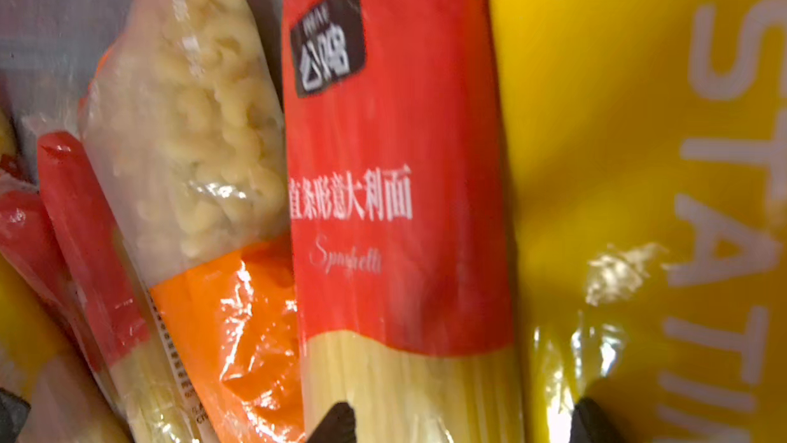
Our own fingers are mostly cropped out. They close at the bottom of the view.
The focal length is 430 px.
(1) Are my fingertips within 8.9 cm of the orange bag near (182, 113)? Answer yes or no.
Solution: no
